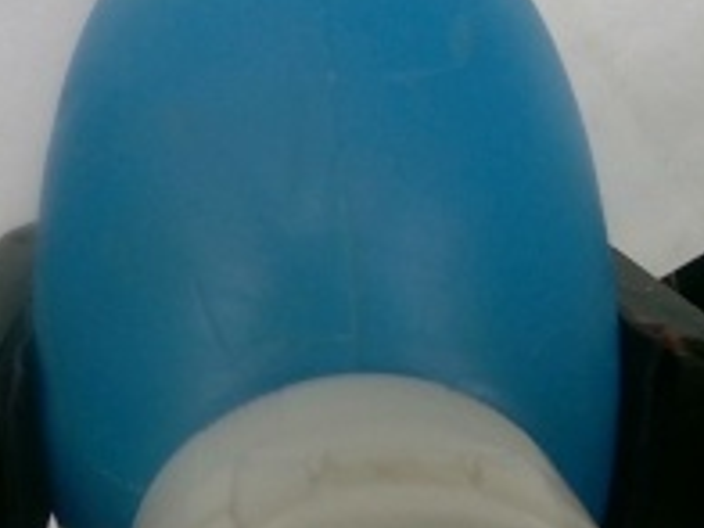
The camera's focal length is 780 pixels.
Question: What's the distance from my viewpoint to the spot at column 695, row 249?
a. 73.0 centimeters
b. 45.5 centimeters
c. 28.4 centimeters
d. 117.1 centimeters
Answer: c.

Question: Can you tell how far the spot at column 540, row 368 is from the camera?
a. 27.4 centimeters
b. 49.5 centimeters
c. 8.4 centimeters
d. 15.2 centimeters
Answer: c.

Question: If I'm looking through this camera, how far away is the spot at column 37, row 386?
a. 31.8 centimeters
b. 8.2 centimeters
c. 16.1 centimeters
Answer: b.

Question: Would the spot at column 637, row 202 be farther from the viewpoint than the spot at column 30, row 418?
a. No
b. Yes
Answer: b.

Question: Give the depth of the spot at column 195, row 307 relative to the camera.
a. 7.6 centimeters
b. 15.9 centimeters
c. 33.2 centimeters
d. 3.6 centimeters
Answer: a.

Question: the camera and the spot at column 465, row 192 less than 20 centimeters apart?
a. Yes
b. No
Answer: a.

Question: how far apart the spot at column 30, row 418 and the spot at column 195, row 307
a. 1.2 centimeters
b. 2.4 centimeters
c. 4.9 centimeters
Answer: b.

